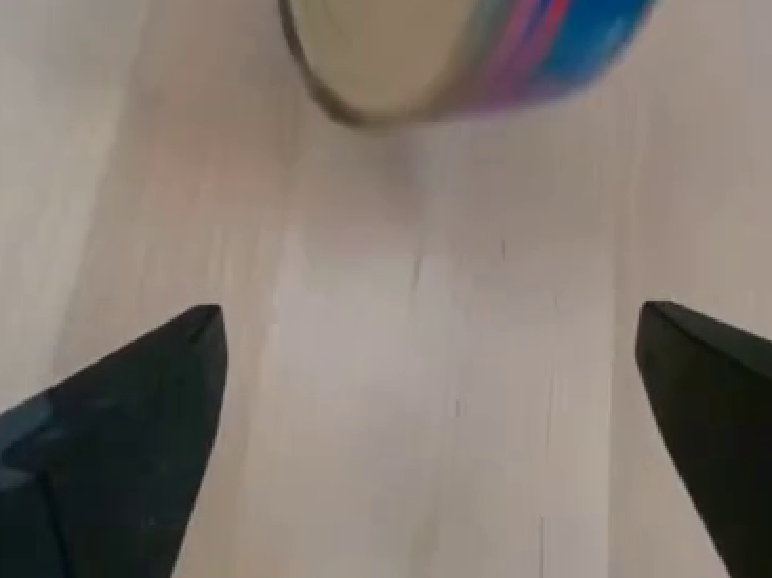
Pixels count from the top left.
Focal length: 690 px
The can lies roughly 5 cm from the fingertips.
